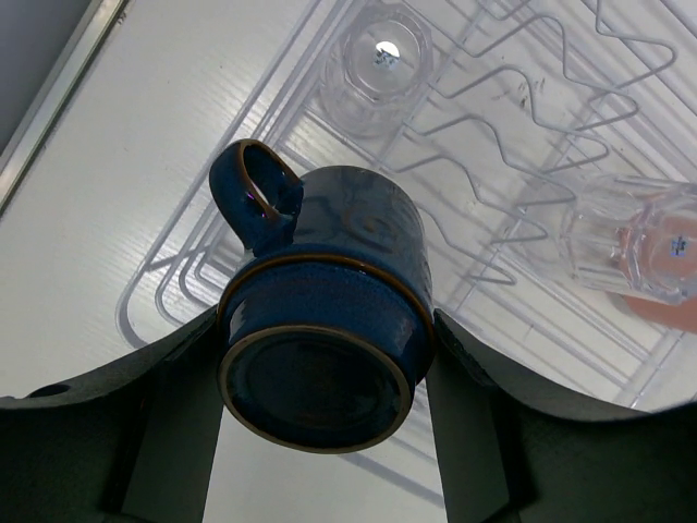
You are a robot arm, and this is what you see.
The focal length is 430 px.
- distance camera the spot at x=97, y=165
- About 0.28m.
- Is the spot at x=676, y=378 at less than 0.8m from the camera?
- Yes.
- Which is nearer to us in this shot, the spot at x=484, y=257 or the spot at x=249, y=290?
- The spot at x=249, y=290.
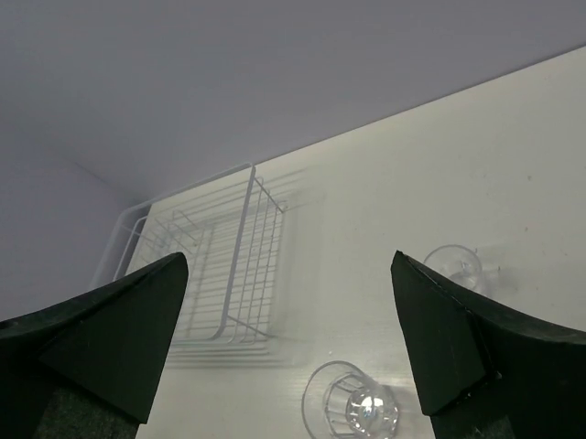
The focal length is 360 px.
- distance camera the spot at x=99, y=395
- About 0.09m.
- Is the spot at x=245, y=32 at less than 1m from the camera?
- Yes.
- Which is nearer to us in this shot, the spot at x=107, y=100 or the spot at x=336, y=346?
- The spot at x=336, y=346.
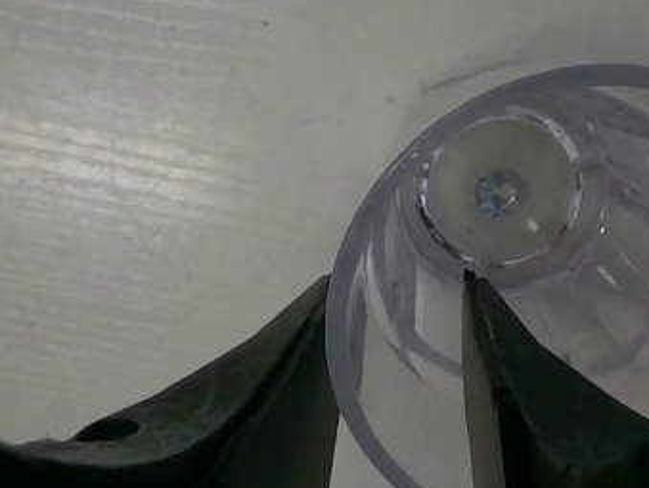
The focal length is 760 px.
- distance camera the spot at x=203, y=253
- About 0.21m.
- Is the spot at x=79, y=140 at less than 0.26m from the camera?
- Yes.
